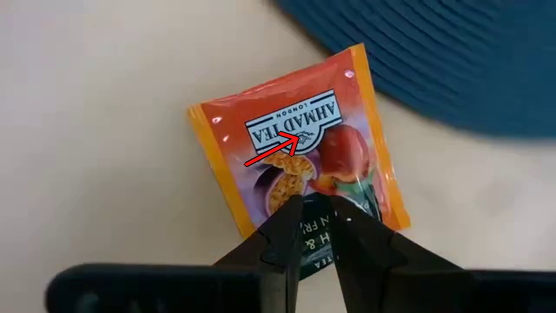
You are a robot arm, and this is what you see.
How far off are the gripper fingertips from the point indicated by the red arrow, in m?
Roughly 0.030m
